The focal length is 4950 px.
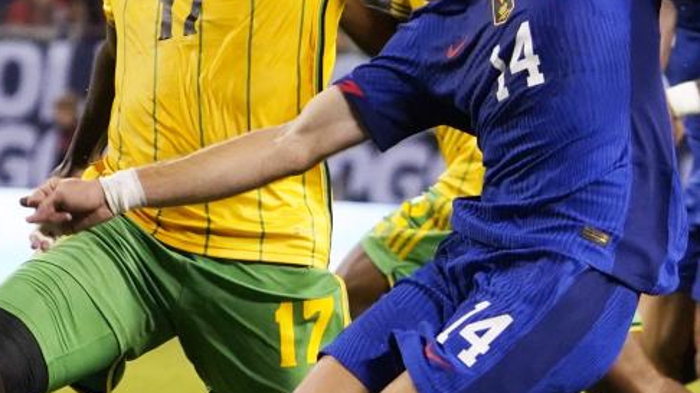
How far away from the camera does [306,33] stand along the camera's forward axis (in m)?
12.6

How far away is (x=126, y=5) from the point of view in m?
12.9

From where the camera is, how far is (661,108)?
11.0m

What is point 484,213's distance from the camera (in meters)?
11.0

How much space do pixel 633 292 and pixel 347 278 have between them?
23.5 ft

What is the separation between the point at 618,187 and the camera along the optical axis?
10.7 meters

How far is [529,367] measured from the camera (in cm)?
1048

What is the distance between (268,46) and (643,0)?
1848mm

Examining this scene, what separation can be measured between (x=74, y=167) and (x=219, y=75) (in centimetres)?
127

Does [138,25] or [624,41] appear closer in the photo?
[624,41]

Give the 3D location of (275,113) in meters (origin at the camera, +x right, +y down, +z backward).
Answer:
(-0.19, -0.21, -12.50)

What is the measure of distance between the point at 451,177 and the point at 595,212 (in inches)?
263

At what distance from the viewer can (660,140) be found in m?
10.9

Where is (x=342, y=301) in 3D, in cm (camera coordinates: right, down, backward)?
(-2, 27, -1266)

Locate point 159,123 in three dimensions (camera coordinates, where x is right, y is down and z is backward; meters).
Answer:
(-0.48, -0.19, -12.52)

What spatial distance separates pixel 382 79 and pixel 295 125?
0.23m

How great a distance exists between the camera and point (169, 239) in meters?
12.3

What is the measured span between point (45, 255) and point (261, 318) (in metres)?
0.56

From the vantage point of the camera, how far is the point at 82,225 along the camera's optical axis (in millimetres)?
10876
